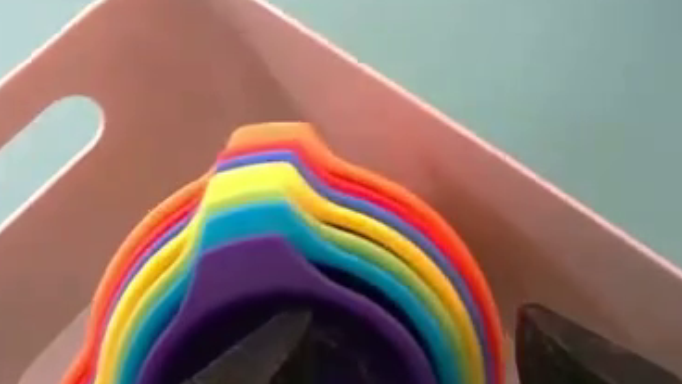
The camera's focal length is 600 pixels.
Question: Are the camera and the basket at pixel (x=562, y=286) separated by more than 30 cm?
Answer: no

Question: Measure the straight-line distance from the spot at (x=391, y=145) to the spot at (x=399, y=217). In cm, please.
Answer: ~3.9 cm

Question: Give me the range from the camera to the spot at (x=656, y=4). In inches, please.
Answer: That's 8.7 in.

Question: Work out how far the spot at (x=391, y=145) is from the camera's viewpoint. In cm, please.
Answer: That's 14.4 cm.

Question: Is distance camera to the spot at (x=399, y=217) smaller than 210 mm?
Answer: yes

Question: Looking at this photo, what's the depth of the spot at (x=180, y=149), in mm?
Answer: The depth is 179 mm.

